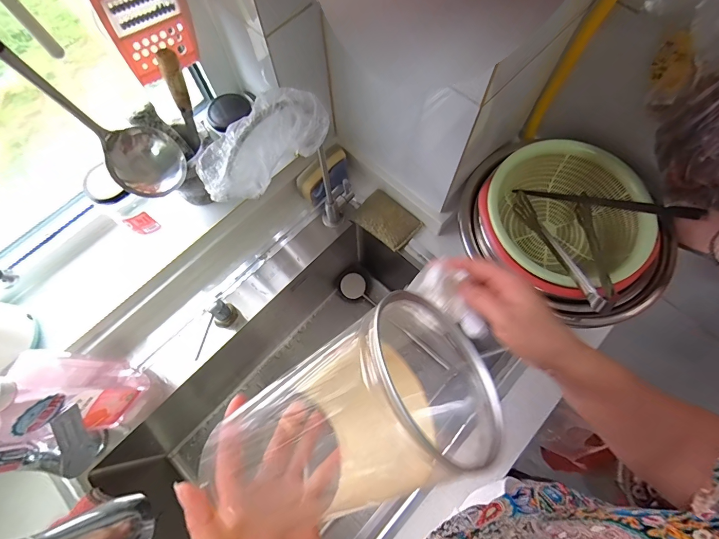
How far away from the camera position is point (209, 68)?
0.610m

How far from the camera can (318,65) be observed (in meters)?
0.541

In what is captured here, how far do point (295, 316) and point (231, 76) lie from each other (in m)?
0.506

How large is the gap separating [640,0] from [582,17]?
6.1cm

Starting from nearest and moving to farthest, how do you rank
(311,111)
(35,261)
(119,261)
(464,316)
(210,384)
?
(464,316) → (311,111) → (35,261) → (119,261) → (210,384)

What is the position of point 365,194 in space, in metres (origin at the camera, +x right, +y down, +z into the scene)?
(0.012, -0.151, 0.715)

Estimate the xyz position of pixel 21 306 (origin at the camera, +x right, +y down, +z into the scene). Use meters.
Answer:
(-0.522, 0.057, 0.552)

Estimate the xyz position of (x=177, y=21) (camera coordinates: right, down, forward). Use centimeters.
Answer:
(-23.8, -32.4, 46.7)

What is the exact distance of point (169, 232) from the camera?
0.688m

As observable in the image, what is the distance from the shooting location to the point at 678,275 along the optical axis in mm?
664

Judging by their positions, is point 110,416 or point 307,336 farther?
point 307,336

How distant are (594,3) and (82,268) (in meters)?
0.852

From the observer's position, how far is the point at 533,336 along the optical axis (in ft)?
0.993

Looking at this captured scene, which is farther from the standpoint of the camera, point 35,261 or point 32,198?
point 32,198

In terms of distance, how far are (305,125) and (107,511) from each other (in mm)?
417

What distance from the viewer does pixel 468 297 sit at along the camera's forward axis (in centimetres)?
34.4

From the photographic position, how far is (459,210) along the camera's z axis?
576 mm

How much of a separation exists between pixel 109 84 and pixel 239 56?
0.280 meters

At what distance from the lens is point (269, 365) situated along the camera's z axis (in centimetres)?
80.6

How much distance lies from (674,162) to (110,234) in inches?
33.41

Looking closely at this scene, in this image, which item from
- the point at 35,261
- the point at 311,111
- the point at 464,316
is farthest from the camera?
the point at 35,261

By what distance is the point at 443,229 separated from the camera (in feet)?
2.140

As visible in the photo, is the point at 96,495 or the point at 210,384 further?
the point at 210,384
